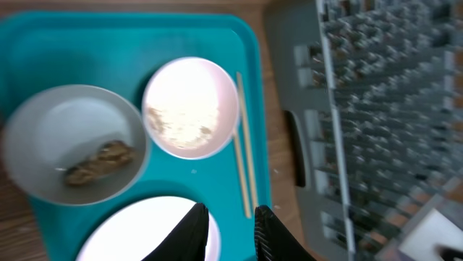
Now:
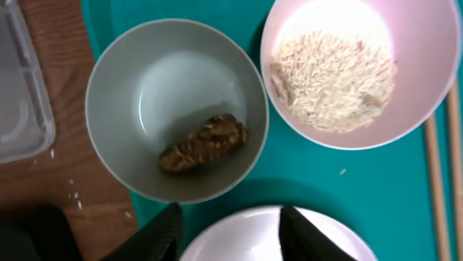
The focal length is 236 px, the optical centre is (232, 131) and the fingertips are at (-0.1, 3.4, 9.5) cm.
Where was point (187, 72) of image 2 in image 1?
[87, 111]
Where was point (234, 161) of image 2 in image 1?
[126, 171]
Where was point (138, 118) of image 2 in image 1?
[43, 147]
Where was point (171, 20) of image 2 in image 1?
[75, 85]
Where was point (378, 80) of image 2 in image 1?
[210, 119]
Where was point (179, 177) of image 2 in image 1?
[83, 187]
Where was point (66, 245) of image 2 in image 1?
out of view
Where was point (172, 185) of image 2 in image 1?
[78, 193]
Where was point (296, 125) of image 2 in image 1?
[165, 146]
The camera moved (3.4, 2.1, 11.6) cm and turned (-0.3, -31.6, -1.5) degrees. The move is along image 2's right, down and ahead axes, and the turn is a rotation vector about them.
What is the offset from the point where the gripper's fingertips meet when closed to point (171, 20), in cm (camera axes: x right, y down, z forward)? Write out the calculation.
Same point in image 1: (75, 85)
Lens distortion: small
Without the rotation = (75, 85) rotated by (0.3, 31.6, 1.5) degrees = (225, 90)
Parallax in y = 90 - 20 = 70 px
Pixels from centre = 90 - 131 = -41 px
Depth = (focal length * move down - pixels from centre * move ahead) / parallax = (236 * 2.1 - (-41) * 11.6) / 70 = (495.6 - (-475.6)) / 70 = 971.2 / 70 = 13.9 cm
Right of the camera = (x - centre x) * depth / focal length = (171 - 232) * 13.9 / 236 = -3.6 cm
Down from the camera = (y - centre y) * depth / focal length = (20 - 131) * 13.9 / 236 = -6.5 cm
From the fingertips = (right, down, depth) - fingertips = (-3.6, -6.5, 13.9) - (-0.1, 3.4, 9.5) = (-3.5, -9.9, 4.4) cm
Is that point where the fingertips would close? no
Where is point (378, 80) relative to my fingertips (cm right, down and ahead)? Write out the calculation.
Same point in image 1: (210, 119)
Lens distortion: small
Without the rotation = (210, 119) rotated by (0.3, 31.6, 1.5) degrees = (349, 118)
Parallax in y = 118 - 80 = 38 px
Pixels from centre = 118 - 131 = -13 px
Depth = (focal length * move down - pixels from centre * move ahead) / parallax = (236 * 2.1 - (-13) * 11.6) / 38 = (495.6 - (-150.8)) / 38 = 646.4 / 38 = 17.0 cm
Right of the camera ~ 10.7 cm
Down from the camera ~ -3.7 cm
From the fingertips = (right, down, depth) - fingertips = (10.7, -3.7, 17.0) - (-0.1, 3.4, 9.5) = (10.8, -7.1, 7.5) cm
Is that point where the fingertips would close? no
